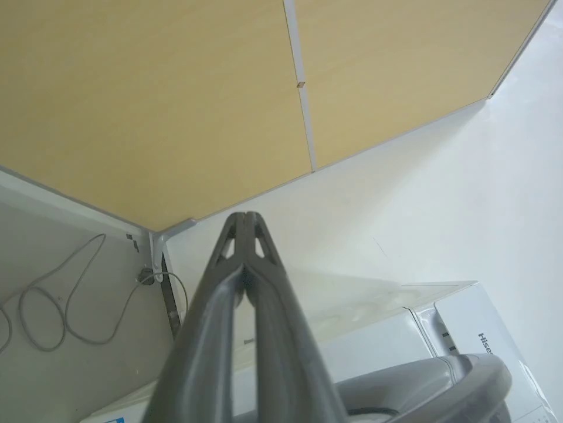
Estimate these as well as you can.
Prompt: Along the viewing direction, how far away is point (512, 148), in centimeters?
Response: Close to 105.6 centimeters.

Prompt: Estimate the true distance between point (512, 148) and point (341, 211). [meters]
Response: It's about 0.625 meters.

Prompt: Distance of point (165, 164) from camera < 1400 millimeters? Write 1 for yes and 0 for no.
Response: 1

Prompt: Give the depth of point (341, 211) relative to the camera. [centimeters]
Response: Around 113.1 centimeters.

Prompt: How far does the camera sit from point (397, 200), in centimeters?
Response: It's about 109.6 centimeters away.

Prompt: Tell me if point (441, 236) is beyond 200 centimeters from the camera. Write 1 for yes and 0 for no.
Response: 0

